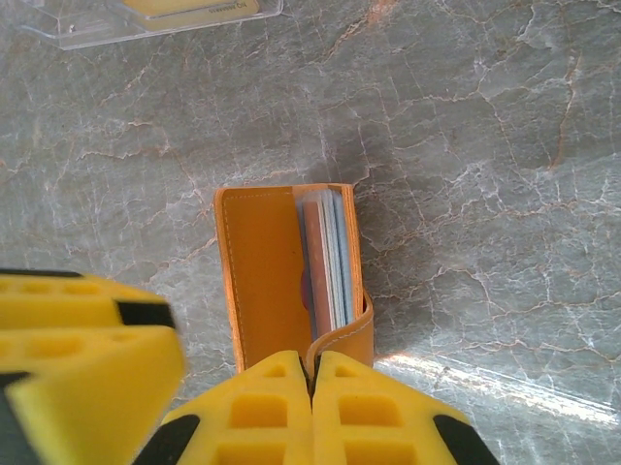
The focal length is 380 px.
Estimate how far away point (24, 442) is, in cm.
7.0
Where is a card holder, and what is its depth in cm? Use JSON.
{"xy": [259, 239], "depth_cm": 14.7}
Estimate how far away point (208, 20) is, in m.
0.216
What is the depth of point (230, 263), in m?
0.137
